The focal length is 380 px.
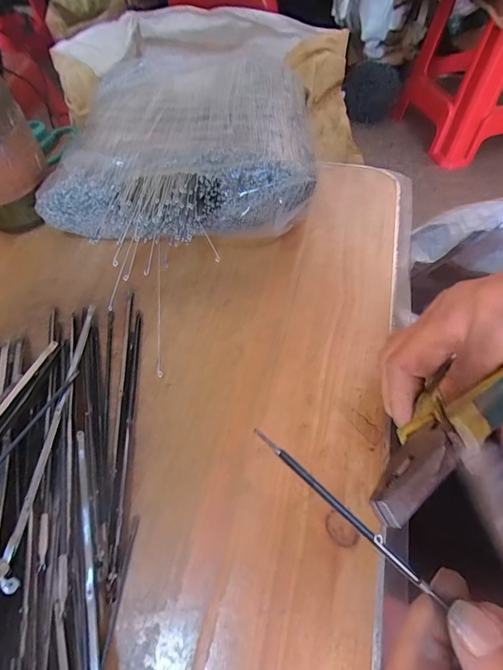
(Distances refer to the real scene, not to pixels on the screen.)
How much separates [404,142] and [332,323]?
1.398 m

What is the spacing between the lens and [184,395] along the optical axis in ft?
0.868

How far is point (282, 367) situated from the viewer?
0.276 meters

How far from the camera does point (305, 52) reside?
414 millimetres

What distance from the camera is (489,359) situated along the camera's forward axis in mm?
169

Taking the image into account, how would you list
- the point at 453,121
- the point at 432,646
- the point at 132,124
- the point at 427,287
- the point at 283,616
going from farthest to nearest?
the point at 453,121 > the point at 427,287 > the point at 132,124 > the point at 283,616 > the point at 432,646

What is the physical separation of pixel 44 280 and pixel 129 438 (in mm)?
173

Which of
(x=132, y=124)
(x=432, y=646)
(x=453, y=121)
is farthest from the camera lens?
(x=453, y=121)

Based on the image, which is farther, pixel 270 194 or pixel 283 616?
pixel 270 194

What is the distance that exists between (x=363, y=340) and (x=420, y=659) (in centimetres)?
18.9

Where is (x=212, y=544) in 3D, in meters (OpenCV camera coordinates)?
(-0.023, 0.122, 0.221)

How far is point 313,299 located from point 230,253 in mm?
83

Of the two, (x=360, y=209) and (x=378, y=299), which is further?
(x=360, y=209)

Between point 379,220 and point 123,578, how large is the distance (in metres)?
0.333

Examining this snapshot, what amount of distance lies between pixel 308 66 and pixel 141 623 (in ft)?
1.657

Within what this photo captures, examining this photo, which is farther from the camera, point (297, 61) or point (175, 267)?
point (297, 61)

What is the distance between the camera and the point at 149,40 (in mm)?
486

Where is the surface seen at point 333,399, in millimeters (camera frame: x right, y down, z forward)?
(56, 44, 261)

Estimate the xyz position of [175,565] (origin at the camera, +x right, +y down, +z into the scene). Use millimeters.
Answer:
(-43, 131, 215)

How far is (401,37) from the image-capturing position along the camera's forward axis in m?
1.644

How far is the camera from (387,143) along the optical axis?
4.449 ft

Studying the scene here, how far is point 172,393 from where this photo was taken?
0.877 feet

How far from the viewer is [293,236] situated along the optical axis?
1.113ft
